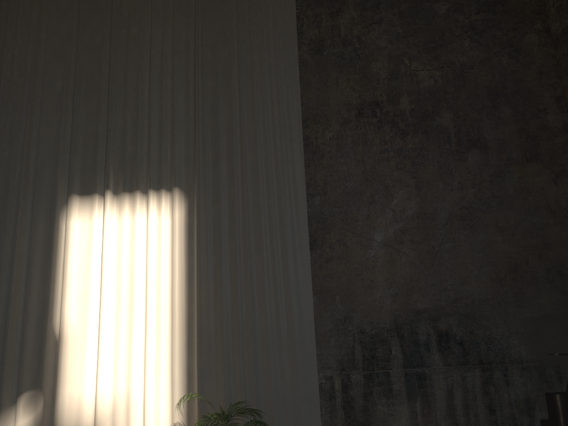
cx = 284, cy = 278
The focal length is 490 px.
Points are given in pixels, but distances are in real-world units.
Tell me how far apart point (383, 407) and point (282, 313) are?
184cm

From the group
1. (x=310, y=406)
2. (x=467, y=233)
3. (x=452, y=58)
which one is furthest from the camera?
(x=452, y=58)

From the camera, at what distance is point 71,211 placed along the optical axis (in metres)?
7.26

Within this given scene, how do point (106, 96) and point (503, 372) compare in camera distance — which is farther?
point (106, 96)

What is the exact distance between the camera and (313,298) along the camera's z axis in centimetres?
690

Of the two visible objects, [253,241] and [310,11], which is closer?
[253,241]

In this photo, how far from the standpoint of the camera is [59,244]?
23.7 ft

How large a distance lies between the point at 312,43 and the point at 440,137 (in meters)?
2.59

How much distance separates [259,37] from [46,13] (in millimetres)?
3681

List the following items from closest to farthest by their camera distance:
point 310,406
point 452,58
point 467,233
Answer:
point 310,406 < point 467,233 < point 452,58

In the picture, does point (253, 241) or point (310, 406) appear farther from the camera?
point (253, 241)

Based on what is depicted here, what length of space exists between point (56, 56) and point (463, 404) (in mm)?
8206

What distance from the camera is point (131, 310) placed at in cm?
687

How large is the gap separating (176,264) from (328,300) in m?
2.22

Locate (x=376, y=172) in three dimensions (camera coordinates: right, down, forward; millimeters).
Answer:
(1377, -1582, 7265)

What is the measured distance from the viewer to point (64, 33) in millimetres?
8071

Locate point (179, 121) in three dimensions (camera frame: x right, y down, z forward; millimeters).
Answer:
(-1612, -2432, 7516)

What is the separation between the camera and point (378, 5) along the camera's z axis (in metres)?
7.93

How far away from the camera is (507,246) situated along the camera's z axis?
22.5ft

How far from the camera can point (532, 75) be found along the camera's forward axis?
7444mm

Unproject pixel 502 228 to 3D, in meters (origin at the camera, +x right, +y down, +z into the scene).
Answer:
(3.10, -0.71, 6.93)

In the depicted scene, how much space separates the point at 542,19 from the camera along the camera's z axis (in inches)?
301

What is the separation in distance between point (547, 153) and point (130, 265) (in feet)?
20.7
